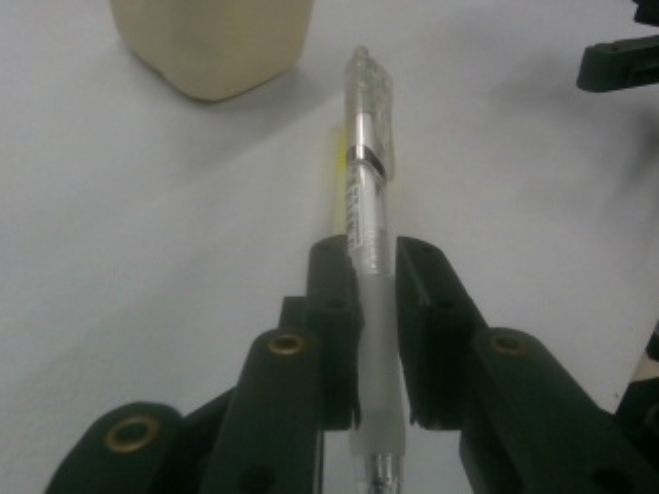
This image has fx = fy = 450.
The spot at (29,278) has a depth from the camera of 16 cm.
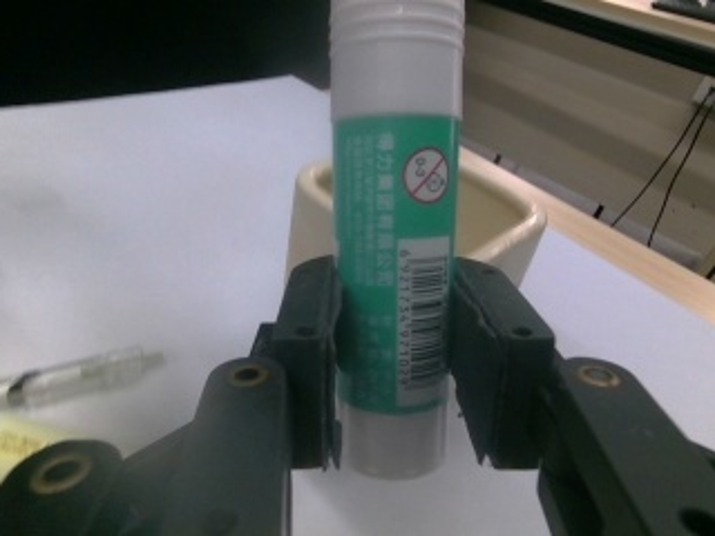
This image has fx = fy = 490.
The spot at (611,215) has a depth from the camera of 151 cm.
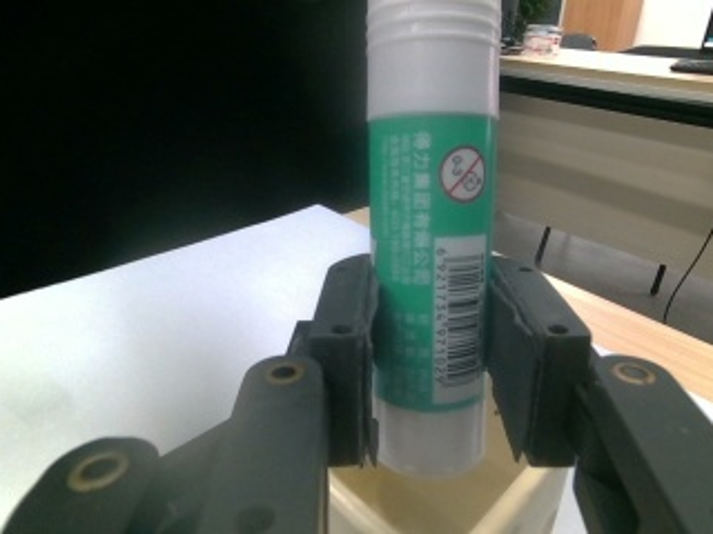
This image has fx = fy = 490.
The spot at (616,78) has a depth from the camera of 113 cm.
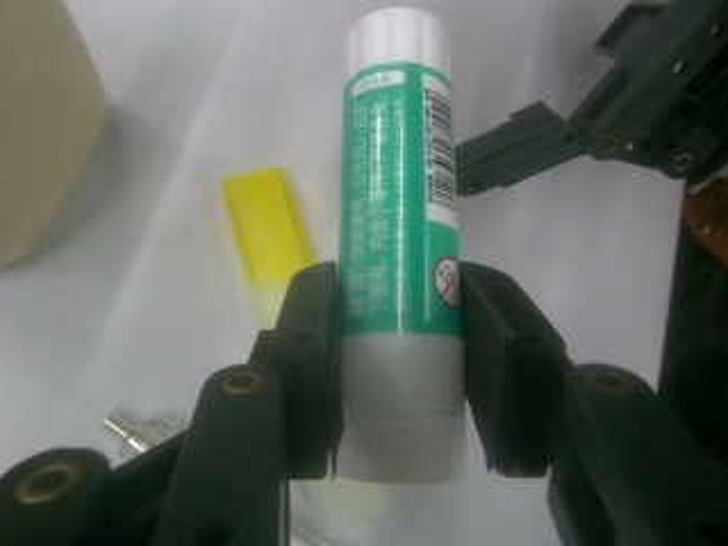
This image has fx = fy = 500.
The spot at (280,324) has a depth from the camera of 8 cm.
